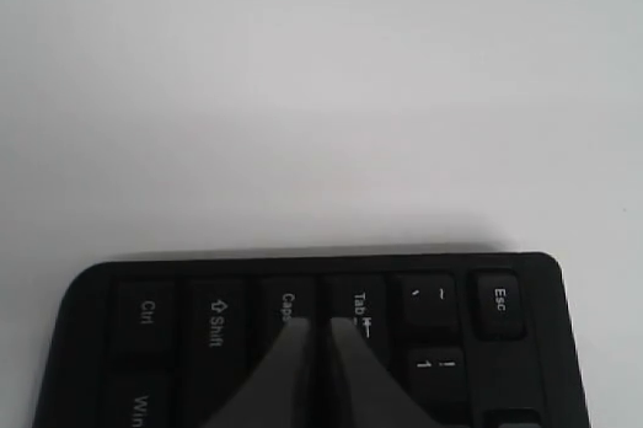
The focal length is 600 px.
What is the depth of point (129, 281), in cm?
16.7
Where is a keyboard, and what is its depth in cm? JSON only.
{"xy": [157, 341], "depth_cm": 15.7}
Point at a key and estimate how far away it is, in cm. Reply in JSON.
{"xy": [215, 341], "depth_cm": 15.7}
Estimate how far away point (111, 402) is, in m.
0.152
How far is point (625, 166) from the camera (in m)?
0.205
